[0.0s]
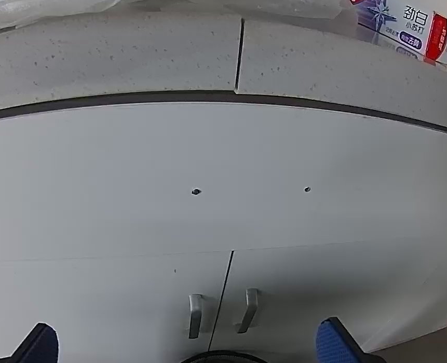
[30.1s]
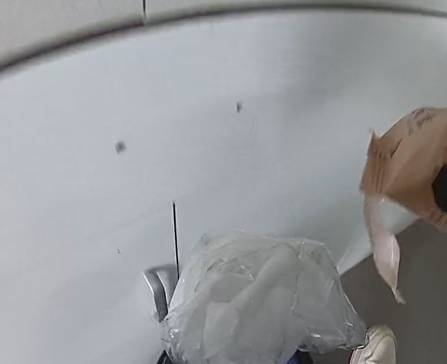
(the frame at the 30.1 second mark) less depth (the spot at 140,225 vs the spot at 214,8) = The spot at 214,8.
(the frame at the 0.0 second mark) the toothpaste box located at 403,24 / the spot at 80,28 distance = 27.7 cm.
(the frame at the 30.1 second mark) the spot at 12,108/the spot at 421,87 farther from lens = The spot at 421,87.
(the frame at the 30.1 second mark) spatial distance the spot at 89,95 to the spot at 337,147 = 30.0 cm.
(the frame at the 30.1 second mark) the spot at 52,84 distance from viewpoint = 17.0 cm.
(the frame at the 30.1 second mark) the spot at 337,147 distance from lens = 41.2 cm.
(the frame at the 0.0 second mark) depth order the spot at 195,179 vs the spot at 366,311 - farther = The spot at 366,311.
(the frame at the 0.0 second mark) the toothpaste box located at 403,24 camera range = 24.7 cm.
